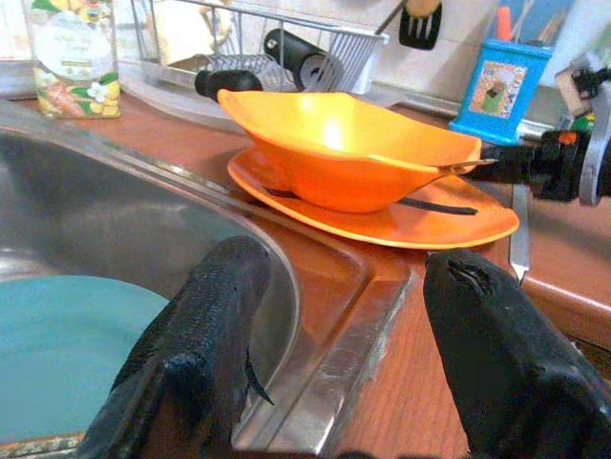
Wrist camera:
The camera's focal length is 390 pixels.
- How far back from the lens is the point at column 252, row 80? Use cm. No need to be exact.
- Roughly 42 centimeters
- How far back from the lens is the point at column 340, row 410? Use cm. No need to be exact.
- Roughly 15 centimeters
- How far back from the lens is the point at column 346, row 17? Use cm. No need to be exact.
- Roughly 80 centimeters
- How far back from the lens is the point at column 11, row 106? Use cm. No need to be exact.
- Roughly 37 centimeters
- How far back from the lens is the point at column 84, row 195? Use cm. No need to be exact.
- Roughly 33 centimeters
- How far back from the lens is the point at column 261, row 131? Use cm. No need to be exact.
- Roughly 23 centimeters
